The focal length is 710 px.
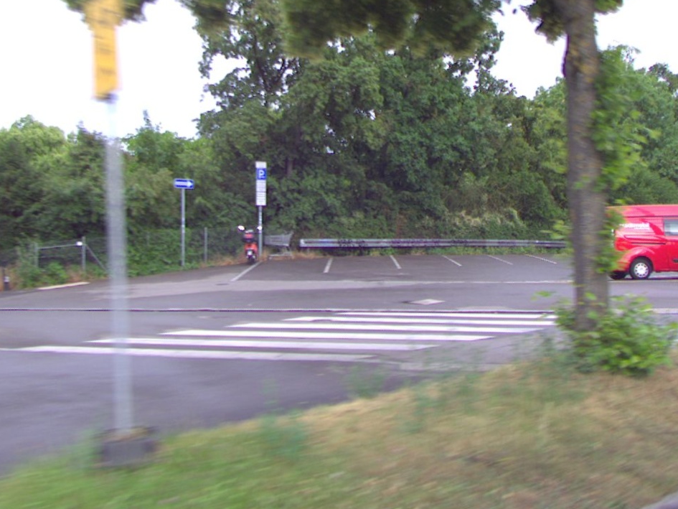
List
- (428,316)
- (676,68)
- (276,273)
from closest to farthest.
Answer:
(428,316)
(276,273)
(676,68)

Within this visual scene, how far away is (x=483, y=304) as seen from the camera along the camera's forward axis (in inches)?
582

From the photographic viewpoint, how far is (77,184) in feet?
73.8

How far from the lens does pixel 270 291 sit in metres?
17.3

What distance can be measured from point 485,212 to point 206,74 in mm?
16058

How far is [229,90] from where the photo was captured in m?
29.7

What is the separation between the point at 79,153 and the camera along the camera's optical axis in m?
24.3

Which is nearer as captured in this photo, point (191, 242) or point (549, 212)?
point (191, 242)

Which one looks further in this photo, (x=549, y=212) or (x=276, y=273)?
(x=549, y=212)

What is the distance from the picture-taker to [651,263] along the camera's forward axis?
74.2 ft

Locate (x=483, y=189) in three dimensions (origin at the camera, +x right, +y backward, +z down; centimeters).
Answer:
(849, -4225, -369)

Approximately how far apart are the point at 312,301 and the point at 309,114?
12812mm

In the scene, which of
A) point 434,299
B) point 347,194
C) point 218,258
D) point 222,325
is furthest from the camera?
point 347,194

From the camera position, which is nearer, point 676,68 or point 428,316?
point 428,316

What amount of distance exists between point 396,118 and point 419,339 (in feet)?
72.9

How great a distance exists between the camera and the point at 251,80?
29619mm

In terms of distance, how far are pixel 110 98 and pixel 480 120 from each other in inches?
1096

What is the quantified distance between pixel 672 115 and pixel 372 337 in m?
60.0

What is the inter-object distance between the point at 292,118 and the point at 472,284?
1197 centimetres

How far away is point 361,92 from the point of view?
26027mm

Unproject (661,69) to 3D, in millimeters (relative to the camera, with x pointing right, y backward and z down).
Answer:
(32173, -71965, -17816)

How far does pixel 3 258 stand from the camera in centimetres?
2375

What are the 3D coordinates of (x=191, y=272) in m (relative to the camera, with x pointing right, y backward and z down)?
(-4.77, -22.82, 0.55)
